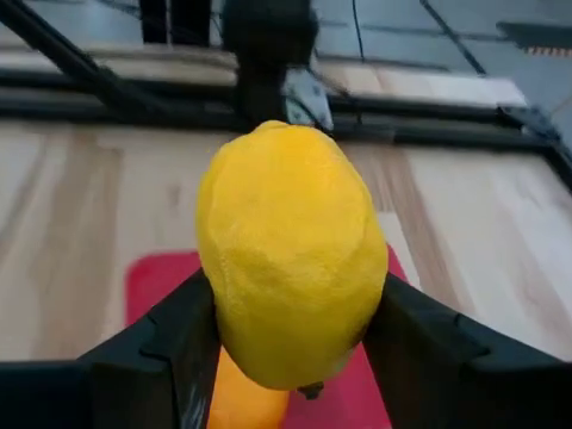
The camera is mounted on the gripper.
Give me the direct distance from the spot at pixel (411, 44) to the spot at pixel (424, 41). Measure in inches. 5.9 in.
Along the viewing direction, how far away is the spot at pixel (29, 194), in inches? 13.1 in.
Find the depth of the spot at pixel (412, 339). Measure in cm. 7.5 cm.
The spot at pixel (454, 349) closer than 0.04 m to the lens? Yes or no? No.
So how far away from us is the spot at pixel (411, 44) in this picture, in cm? 266.3 cm.
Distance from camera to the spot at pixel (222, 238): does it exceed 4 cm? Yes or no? Yes.
